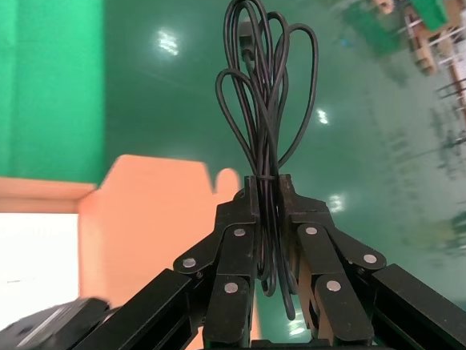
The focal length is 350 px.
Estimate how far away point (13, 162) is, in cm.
39.4
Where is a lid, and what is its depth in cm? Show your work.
Location: (145, 220)
Edges: (79, 292), (194, 161)
Apparent size = √((194 - 79)² + (292 - 161)²) = 174 px
True size ≈ 22.1 cm
Distance = focal length · true size / apparent size = 350 · 22.1 / 174 = 44.5 cm
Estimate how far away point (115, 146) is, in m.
0.493
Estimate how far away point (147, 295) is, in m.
0.087
